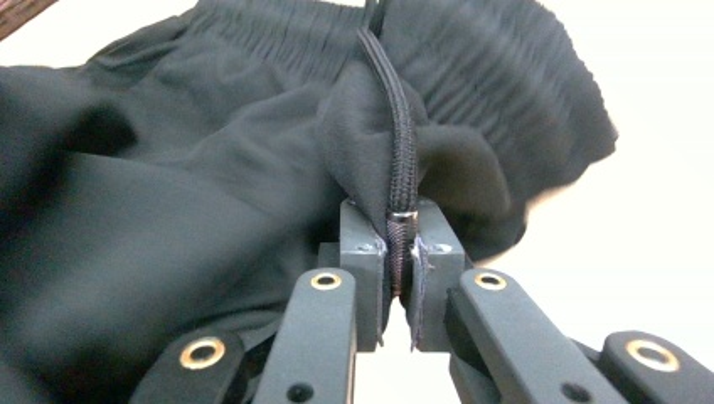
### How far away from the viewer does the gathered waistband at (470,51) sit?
6.4 inches

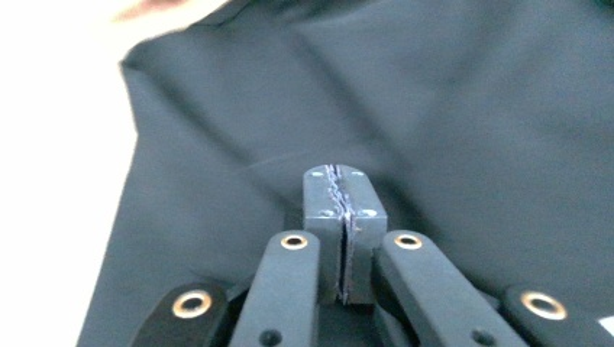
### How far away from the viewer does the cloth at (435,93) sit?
5.9 inches

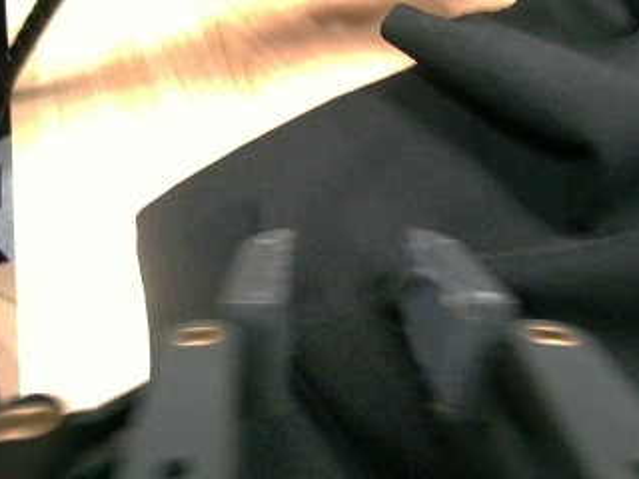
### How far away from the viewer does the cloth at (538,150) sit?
5.6 inches

